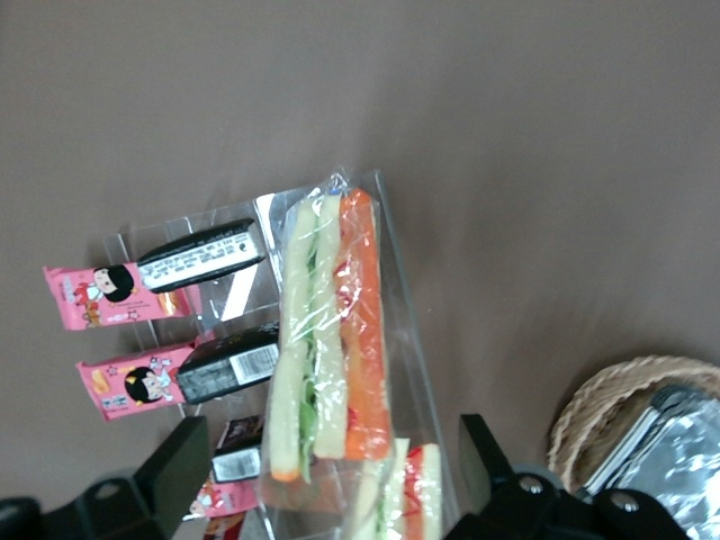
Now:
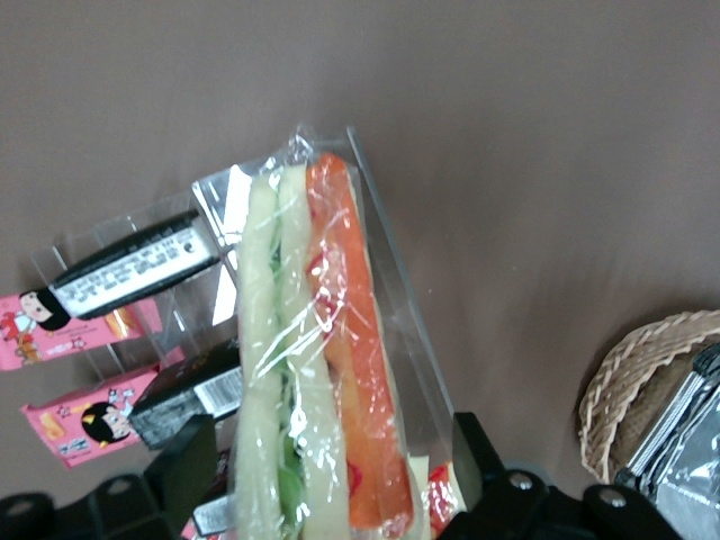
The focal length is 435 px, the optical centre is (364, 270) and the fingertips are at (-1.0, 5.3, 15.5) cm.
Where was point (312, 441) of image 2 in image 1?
[326, 388]
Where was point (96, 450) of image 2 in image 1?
[132, 407]
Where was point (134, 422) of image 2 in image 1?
[178, 379]
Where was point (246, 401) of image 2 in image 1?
[283, 356]
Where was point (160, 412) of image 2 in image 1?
[200, 374]
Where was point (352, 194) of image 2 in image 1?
[373, 221]
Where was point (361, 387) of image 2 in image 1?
[363, 358]
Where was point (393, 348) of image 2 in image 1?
[392, 353]
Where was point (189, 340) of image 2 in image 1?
[220, 325]
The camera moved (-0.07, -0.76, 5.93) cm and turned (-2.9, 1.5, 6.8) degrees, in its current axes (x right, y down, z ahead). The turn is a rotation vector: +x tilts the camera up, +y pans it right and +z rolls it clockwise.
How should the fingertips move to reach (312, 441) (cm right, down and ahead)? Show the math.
Same point in image 1: (326, 388)
Lens distortion: small
With the camera's turn undone = (326, 388) rotated by (2.9, -1.5, -6.8) degrees = (328, 369)
Disparity in y = 369 - 441 = -72 px
Pixels from centre = 369 - 270 = 99 px
Depth = (focal length * move down - pixels from centre * move ahead) / disparity = (435 * (-0.76) - 99 * 5.93) / (-72) = (-330.6 - 587.07) / (-72) = -917.67 / (-72) = 12.7 cm
Right of the camera = (x - centre x) * depth / focal length = (312 - 364) * 12.7 / 435 = -1.5 cm
Down from the camera = (y - centre y) * depth / focal length = (441 - 270) * 12.7 / 435 = 5.0 cm
Offset = (right, down, depth) - fingertips = (-1.5, 5.0, 12.7) - (-1.0, 5.3, 15.5) = (-0.5, -0.3, -2.8) cm
If I closed now, would that point be between the fingertips? maybe
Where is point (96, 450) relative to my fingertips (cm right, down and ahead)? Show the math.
Same point in image 1: (132, 407)
Lens distortion: small
With the camera's turn undone = (132, 407) rotated by (2.9, -1.5, -6.8) degrees = (138, 412)
Disparity in x = 138 - 96 = 42 px
Pixels from centre = 138 - 364 = -226 px
Depth = (focal length * move right - pixels from centre * move ahead) / disparity = (435 * (-0.07) - (-226) * 5.93) / 42 = (-30.45 - (-1340.18)) / 42 = 1309.73 / 42 = 31.2 cm
Right of the camera: about -19.5 cm
Down from the camera: about 13.1 cm
Offset = (right, down, depth) - fingertips = (-19.5, 13.1, 31.2) - (-1.0, 5.3, 15.5) = (-18.5, 7.8, 15.7) cm
If I closed now, would that point be between the fingertips? no
